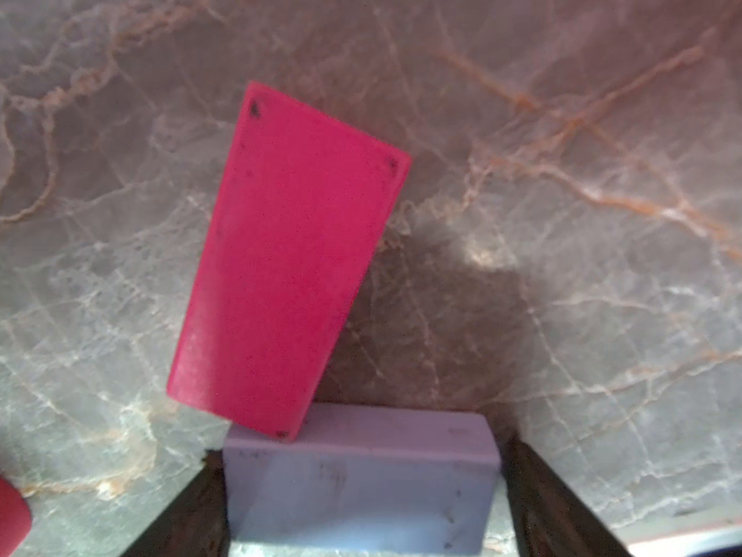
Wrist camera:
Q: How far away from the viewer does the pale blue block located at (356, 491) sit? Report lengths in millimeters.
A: It's 81mm away.
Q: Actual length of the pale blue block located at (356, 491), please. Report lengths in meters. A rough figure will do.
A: Around 0.06m, longest side.
